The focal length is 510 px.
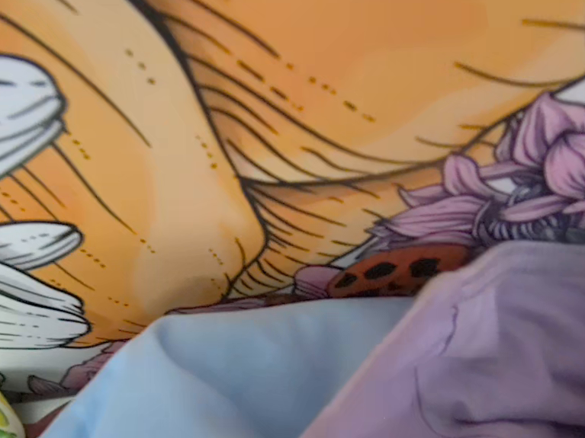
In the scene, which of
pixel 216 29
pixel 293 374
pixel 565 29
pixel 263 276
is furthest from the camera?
pixel 263 276

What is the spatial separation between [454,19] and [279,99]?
40 mm

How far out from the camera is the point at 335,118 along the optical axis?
5.71 inches

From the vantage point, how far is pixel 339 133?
0.15 m

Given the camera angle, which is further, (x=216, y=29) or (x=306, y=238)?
(x=306, y=238)

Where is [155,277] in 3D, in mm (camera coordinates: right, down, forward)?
(-50, 20, 180)

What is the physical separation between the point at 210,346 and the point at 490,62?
102 mm

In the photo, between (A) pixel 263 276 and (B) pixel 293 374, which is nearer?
(B) pixel 293 374

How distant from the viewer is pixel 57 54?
0.11m

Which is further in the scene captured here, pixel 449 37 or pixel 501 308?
pixel 501 308

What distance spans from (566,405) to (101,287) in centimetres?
16.0

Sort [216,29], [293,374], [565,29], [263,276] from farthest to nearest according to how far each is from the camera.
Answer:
[263,276] → [293,374] → [565,29] → [216,29]

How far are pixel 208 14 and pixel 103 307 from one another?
0.12 meters

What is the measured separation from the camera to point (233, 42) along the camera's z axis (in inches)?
4.76

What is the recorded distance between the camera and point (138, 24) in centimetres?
11.2

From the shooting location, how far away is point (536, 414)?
17.3 centimetres

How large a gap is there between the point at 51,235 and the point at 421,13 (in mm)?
112

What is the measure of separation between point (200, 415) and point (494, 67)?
111 mm

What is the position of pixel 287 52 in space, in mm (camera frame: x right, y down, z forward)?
(-3, -33, 127)

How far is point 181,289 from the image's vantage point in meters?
0.19

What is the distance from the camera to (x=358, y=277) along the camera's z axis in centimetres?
21.2

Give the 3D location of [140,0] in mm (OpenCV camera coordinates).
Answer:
(-31, -39, 109)

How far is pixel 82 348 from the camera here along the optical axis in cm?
20.7
